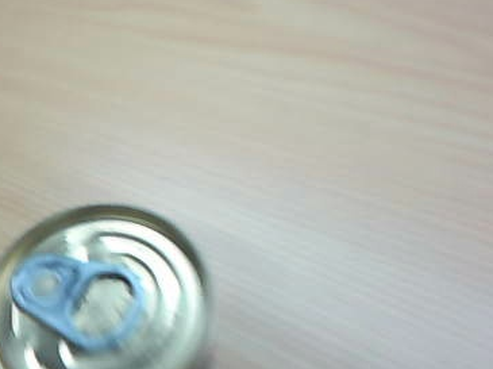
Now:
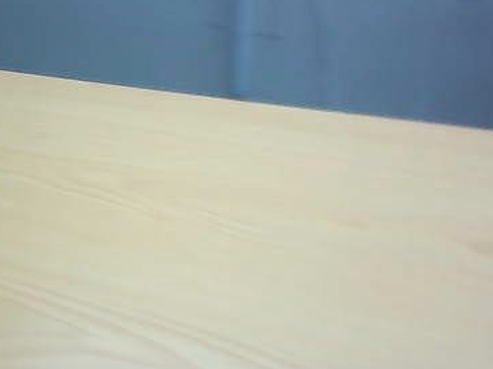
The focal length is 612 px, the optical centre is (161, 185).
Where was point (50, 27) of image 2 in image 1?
out of view
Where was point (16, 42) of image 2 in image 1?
out of view
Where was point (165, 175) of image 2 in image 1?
out of view
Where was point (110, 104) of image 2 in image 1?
out of view
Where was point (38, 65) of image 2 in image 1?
out of view
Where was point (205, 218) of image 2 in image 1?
out of view
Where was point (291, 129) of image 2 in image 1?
out of view
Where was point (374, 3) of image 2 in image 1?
out of view
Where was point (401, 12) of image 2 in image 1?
out of view
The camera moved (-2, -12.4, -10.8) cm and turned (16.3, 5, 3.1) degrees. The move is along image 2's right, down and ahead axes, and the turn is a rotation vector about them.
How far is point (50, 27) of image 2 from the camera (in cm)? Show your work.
Same point in image 1: out of view, so can't triangulate
Depth by eye: about 220.3 cm
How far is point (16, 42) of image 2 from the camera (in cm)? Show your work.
Same point in image 1: out of view, so can't triangulate
Depth by eye: about 228.4 cm
